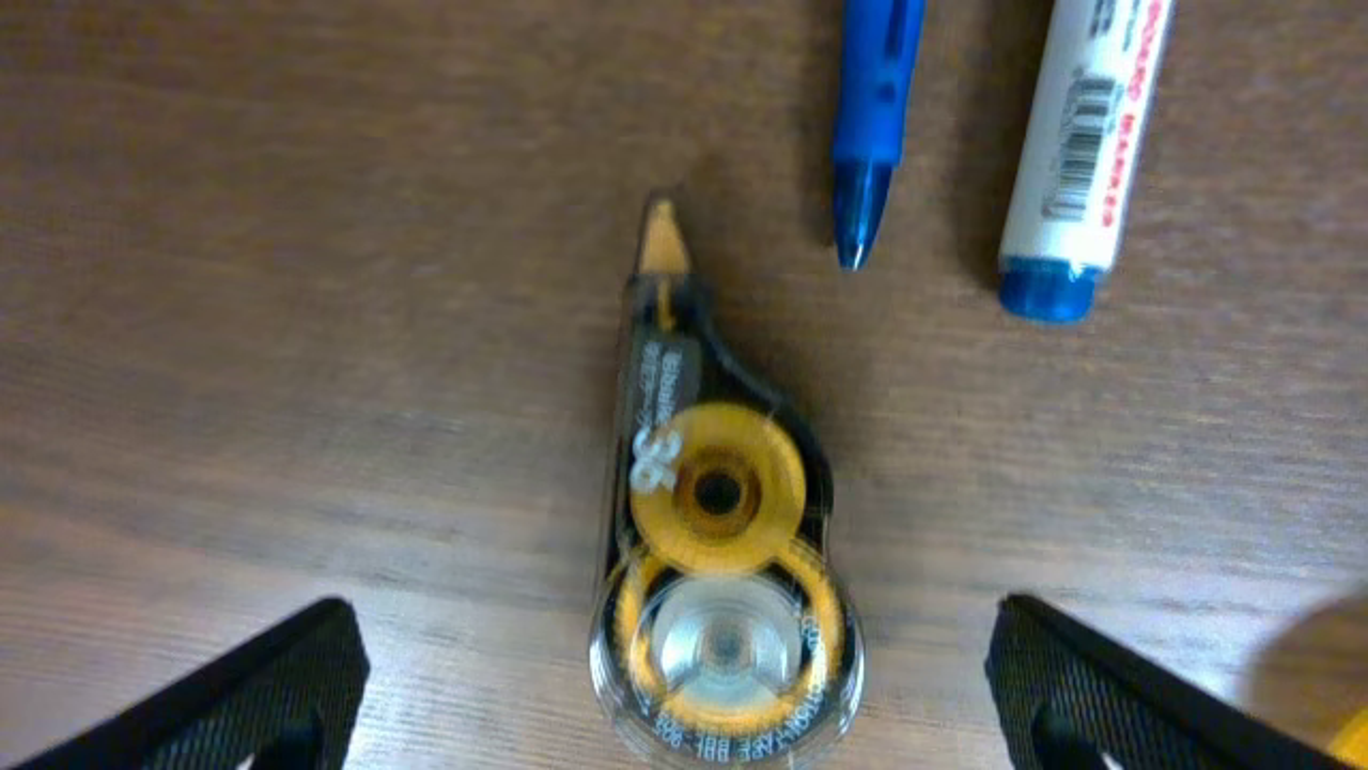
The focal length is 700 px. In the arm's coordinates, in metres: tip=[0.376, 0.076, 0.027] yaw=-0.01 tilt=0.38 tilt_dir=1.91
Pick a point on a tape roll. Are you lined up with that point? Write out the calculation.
Tape roll: pixel (719, 499)
Spot straight below the gripper: (696, 574)
Gap right in the picture ≈ 0.004 m
Gap up in the picture ≈ 0.013 m
Picture right, in the arm's axes = (cos(yaw), sin(yaw)) = (cos(-0.01), sin(-0.01)) = (1.000, -0.010)
Picture up, in the arm's axes = (-sin(yaw), cos(yaw)) = (0.010, 1.000)
Move = gap right × picture right + gap up × picture up = 0.004 × (1.000, -0.010) + 0.013 × (0.010, 1.000) = (0.004, 0.013) m
Target = tip + move = (0.376, 0.076) + (0.004, 0.013) = (0.380, 0.089) m
Length of the move = √(0.004² + 0.013²) = 0.014 m
Lined up (within 0.02 m)? 0.014 < 0.02, so yes
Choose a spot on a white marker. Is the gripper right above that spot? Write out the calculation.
White marker: pixel (1104, 50)
Spot straight below the gripper: (696, 574)
Gap right in the picture ≈ 0.058 m
Gap up in the picture ≈ 0.082 m
Picture right, in the arm's axes = (cos(yaw), sin(yaw)) = (cos(-0.01), sin(-0.01)) = (1.000, -0.010)
Picture up, in the arm's axes = (-sin(yaw), cos(yaw)) = (0.010, 1.000)
Move = gap right × picture right + gap up × picture up = 0.058 × (1.000, -0.010) + 0.082 × (0.010, 1.000) = (0.059, 0.081) m
Target = tip + move = (0.376, 0.076) + (0.059, 0.081) = (0.435, 0.157) m
Length of the move = √(0.059² + 0.081²) = 0.100 m
Lined up (within 0.02 m)? 0.100 ≥ 0.02, so no
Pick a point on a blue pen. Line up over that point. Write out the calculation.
Blue pen: pixel (881, 41)
Spot straight below the gripper: (696, 574)
Gap right in the picture ≈ 0.027 m
Gap up in the picture ≈ 0.085 m
Picture right, in the arm's axes = (cos(yaw), sin(yaw)) = (cos(-0.01), sin(-0.01)) = (1.000, -0.010)
Picture up, in the arm's axes = (-sin(yaw), cos(yaw)) = (0.010, 1.000)
Move = gap right × picture right + gap up × picture up = 0.027 × (1.000, -0.010) + 0.085 × (0.010, 1.000) = (0.028, 0.085) m
Target = tip + move = (0.376, 0.076) + (0.028, 0.085) = (0.404, 0.161) m
Length of the move = √(0.028² + 0.085²) = 0.089 m
Lined up before the move (within 0.02 m)? 0.089 ≥ 0.02, so no
